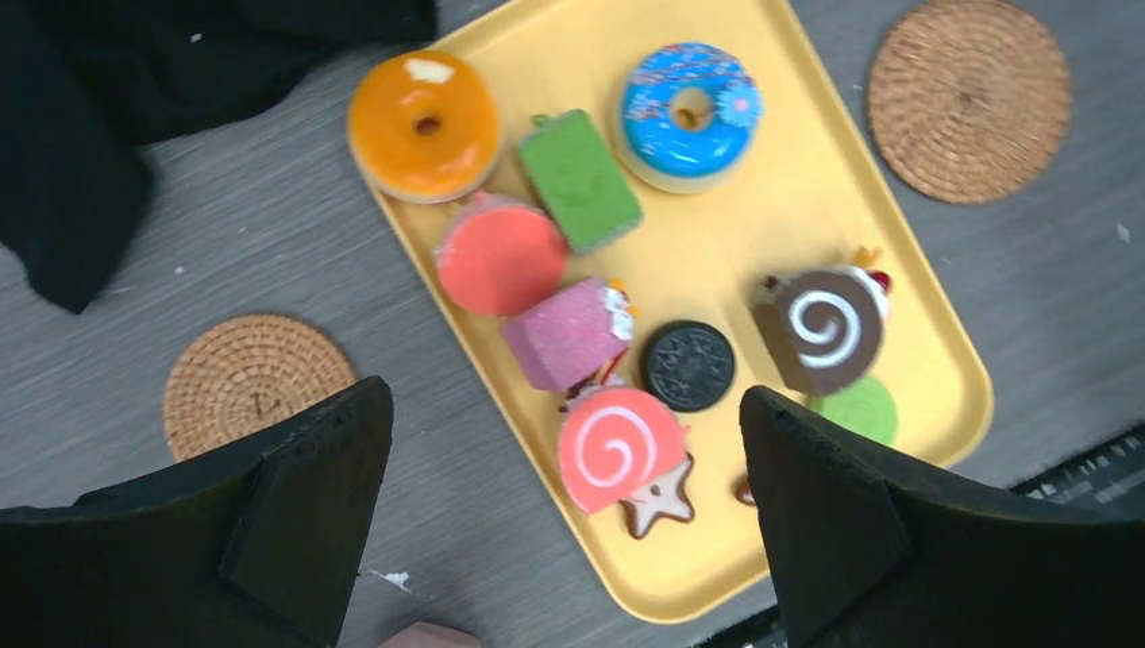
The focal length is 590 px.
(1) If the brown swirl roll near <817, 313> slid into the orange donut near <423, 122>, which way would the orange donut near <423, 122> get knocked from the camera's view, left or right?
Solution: left
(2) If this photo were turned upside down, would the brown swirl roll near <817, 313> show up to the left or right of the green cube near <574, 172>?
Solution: left
